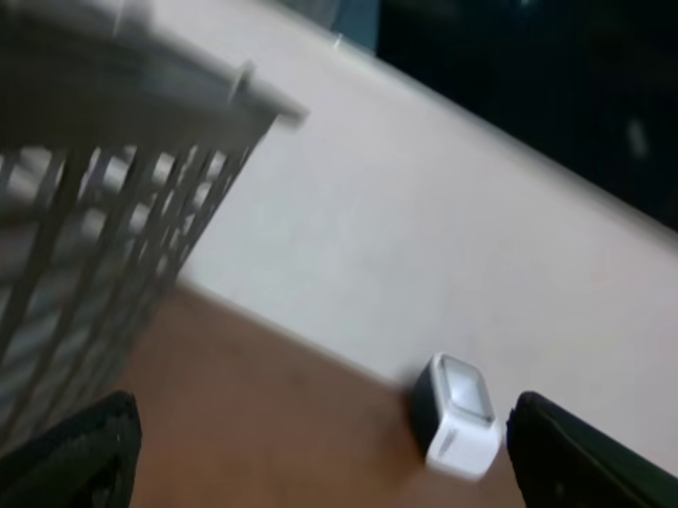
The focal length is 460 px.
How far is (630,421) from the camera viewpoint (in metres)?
0.704

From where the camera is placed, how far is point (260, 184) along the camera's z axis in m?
0.603

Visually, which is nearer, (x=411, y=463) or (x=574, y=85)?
(x=411, y=463)

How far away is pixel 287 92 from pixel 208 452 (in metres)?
0.419

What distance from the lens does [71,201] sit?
5.19 inches

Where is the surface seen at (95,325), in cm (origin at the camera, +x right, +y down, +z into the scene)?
(-12.4, 3.6, 22.8)

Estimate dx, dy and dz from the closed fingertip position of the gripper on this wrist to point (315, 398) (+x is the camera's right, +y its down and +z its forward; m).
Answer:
(-0.023, 0.137, 0.446)

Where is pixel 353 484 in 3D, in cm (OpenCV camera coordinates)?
(1.4, 22.2, 44.0)

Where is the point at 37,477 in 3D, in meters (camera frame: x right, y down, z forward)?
(-0.042, 0.031, 0.061)

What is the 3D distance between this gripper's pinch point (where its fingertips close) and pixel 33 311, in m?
0.119

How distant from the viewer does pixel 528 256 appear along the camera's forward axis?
0.632 meters

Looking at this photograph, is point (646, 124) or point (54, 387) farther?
point (646, 124)

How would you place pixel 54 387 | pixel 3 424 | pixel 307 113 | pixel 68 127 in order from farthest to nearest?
1. pixel 307 113
2. pixel 54 387
3. pixel 3 424
4. pixel 68 127

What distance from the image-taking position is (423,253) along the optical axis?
0.630 m

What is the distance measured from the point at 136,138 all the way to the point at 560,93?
612 mm

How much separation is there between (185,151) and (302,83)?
0.421 metres

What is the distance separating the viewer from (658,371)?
68.3 cm

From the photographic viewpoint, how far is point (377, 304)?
0.648 m

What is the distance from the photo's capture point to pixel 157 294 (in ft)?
0.998

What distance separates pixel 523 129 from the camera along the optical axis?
62.0 centimetres

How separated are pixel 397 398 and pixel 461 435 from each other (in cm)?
13.2

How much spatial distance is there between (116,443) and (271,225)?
54.0cm

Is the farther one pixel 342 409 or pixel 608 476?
pixel 342 409

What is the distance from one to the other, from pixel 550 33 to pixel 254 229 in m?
0.457

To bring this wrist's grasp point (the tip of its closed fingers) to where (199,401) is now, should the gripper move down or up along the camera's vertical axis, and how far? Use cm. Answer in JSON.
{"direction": "down", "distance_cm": 10.7}

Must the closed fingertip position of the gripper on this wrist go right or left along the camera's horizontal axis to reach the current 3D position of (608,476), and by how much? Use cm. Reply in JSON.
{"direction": "right", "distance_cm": 4.3}

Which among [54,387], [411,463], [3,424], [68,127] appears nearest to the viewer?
[68,127]
